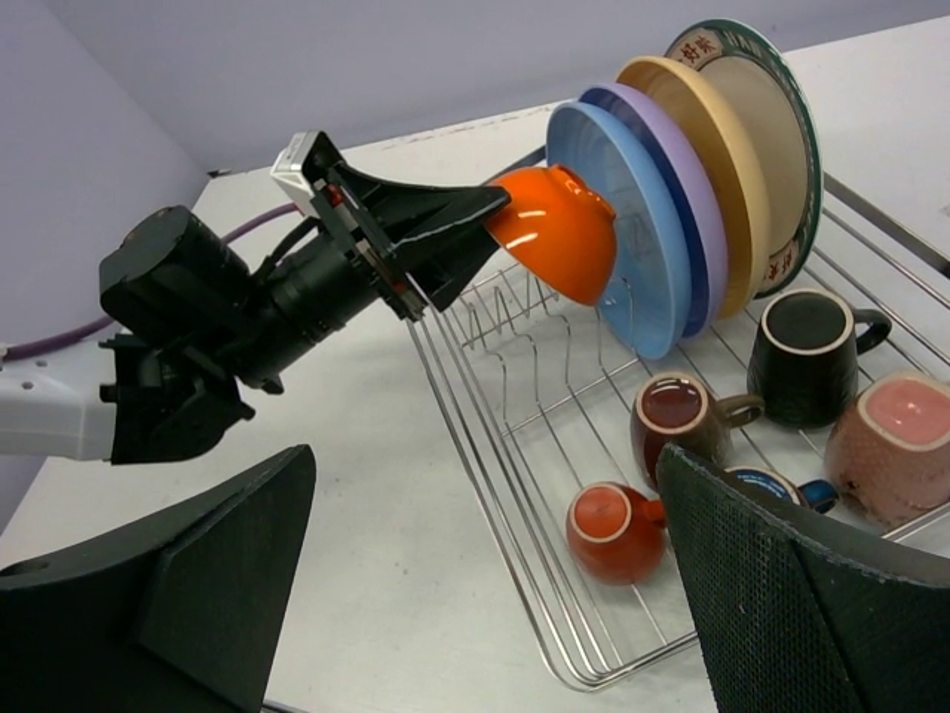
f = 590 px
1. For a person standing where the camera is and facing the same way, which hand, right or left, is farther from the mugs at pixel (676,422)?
left
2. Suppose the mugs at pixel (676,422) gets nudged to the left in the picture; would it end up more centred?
yes
